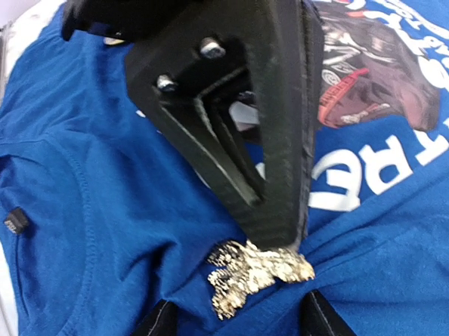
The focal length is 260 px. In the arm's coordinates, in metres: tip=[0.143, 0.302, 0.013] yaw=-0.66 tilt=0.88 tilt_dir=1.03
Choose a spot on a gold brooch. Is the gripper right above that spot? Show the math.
Gold brooch: at (249, 272)
Going straight down, the gripper lands at: (235, 311)
Offset right in the image: about 0.008 m
Offset up in the image: about 0.015 m
Image right, in the arm's axes = (cos(yaw), sin(yaw)) = (cos(-0.66), sin(-0.66)) = (0.790, -0.613)
Image up, in the arm's axes = (-sin(yaw), cos(yaw)) = (0.613, 0.790)
Move = offset right * image right + offset up * image up = 0.008 * (0.790, -0.613) + 0.015 * (0.613, 0.790) = (0.016, 0.007) m
Goal = tip + move = (0.143, 0.302) + (0.016, 0.007) = (0.159, 0.309) m
Length of the move = sqrt(0.016^2 + 0.007^2) = 0.017 m
Lined up (within 0.02 m)? 0.017 < 0.02, so yes
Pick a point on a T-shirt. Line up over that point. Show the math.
T-shirt: at (123, 232)
Going straight down, the gripper lands at: (235, 311)
Offset right in the image: about -0.042 m
Offset up in the image: about 0.030 m
Image right, in the arm's axes = (cos(yaw), sin(yaw)) = (cos(-0.66), sin(-0.66)) = (0.790, -0.613)
Image up, in the arm's axes = (-sin(yaw), cos(yaw)) = (0.613, 0.790)
Move = offset right * image right + offset up * image up = -0.042 * (0.790, -0.613) + 0.030 * (0.613, 0.790) = (-0.015, 0.049) m
Goal = tip + move = (0.143, 0.302) + (-0.015, 0.049) = (0.128, 0.351) m
Length of the move = sqrt((-0.015)^2 + 0.049^2) = 0.051 m
Lined up before moving (within 0.02 m)? 0.051 >= 0.02, so no
